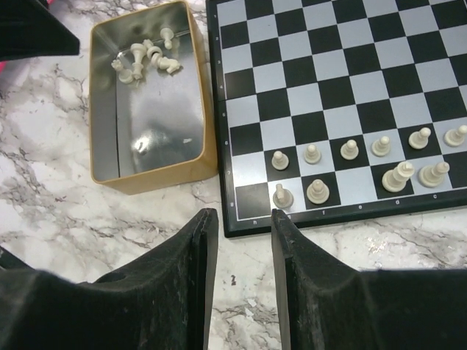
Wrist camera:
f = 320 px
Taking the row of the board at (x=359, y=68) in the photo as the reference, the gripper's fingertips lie below it.
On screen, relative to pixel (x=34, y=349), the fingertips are higher.
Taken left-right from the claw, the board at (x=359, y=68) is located 11 cm right.
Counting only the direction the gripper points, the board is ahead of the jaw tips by 20 cm.
